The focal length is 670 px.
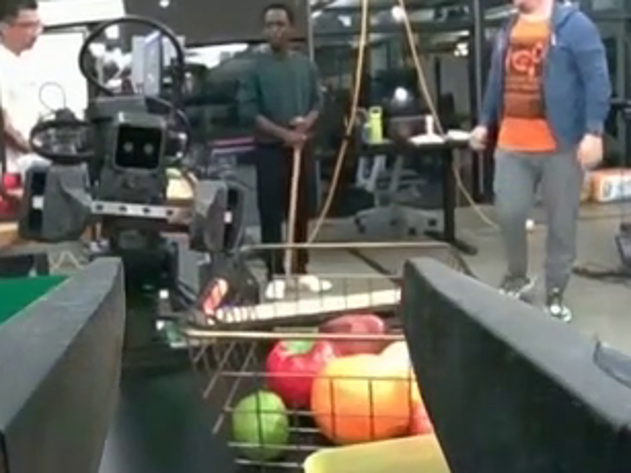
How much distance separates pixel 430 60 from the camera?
498.7 centimetres

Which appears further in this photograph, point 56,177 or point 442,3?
point 442,3

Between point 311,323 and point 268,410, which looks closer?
point 268,410

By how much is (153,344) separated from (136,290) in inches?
2.46

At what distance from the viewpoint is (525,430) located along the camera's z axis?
80 millimetres

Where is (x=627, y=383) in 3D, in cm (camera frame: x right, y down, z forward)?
(3.1, 1.4, 7.3)

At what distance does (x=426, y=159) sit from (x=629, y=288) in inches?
66.35

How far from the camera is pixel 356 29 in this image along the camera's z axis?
482.3 cm

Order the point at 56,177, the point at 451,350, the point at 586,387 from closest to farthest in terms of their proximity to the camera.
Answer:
1. the point at 586,387
2. the point at 451,350
3. the point at 56,177

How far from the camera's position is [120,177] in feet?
1.855

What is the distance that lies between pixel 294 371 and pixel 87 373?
511 millimetres

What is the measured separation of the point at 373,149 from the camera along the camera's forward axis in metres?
4.586

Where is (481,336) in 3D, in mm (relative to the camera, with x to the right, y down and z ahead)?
(20, 12, 88)

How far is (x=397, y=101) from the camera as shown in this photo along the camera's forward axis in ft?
16.033

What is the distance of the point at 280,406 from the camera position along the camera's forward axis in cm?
54.2

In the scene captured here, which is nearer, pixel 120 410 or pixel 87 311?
pixel 87 311

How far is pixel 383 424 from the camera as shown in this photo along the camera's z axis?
52.4cm

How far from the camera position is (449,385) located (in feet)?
0.317

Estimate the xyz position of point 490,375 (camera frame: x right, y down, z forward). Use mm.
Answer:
(21, 17, 86)

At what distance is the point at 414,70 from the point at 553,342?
16.668ft

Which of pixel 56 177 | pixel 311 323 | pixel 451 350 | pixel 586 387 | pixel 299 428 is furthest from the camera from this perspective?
pixel 311 323

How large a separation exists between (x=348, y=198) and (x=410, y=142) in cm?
61.3

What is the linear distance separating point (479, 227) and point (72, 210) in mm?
4786
